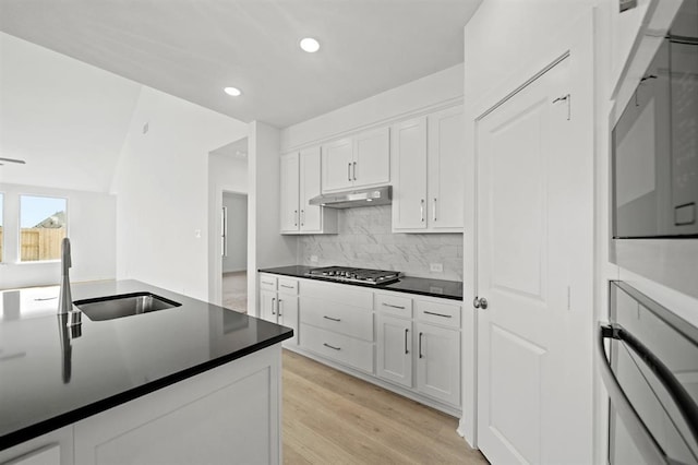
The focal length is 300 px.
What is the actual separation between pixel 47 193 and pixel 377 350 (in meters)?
9.44

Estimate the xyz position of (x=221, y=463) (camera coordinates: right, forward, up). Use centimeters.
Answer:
(-45, 107, -82)

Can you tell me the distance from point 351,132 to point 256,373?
8.65ft

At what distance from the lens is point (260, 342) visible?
1.15 metres

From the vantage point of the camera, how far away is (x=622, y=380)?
624mm

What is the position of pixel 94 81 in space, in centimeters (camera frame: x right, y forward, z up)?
(-501, 592, 297)

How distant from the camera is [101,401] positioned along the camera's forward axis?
2.43 ft

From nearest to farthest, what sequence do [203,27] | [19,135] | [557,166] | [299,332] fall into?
[557,166], [203,27], [299,332], [19,135]

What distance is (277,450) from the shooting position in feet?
4.08

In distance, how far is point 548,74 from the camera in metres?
1.28

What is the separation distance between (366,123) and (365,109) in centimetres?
16

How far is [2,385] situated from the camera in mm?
798

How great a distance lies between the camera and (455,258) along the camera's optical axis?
2750 millimetres

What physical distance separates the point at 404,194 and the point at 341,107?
1296mm

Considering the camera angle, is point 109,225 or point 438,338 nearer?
point 438,338

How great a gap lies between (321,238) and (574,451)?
3090 mm

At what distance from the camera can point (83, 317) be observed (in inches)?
57.8

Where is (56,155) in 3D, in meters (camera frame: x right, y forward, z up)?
(-6.68, 6.86, 1.75)

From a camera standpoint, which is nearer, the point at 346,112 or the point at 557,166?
the point at 557,166

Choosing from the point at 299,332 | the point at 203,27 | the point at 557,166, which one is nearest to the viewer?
the point at 557,166

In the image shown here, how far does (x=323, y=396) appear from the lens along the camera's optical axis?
2.43m

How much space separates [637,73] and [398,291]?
2.08m

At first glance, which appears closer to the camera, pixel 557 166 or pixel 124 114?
pixel 557 166
